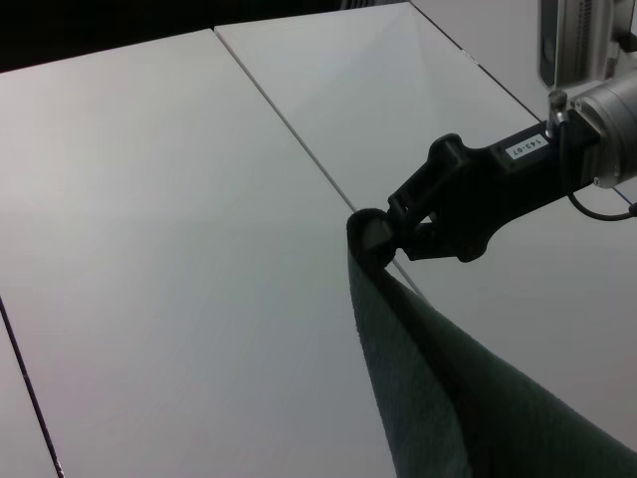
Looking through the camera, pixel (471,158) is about 40 centimeters away.
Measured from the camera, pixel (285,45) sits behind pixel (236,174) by 20 centimeters.
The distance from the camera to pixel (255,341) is 58 centimeters.
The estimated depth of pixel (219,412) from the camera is 53 centimeters.
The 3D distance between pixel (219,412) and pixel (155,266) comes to 17 centimeters.
